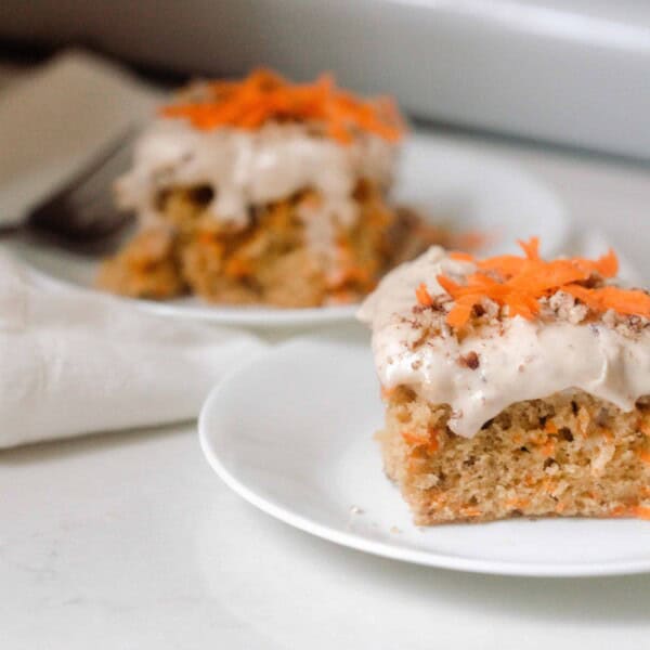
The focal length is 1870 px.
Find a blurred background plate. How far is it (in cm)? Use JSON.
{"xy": [424, 186], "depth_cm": 60.2}
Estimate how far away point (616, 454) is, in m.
0.414
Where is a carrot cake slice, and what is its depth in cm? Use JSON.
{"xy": [264, 197], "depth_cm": 52.6}
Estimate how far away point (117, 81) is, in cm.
66.4
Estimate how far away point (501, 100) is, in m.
0.648
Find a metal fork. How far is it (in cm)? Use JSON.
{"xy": [85, 204], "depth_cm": 56.2}
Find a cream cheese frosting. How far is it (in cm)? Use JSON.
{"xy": [252, 168], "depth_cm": 52.2}
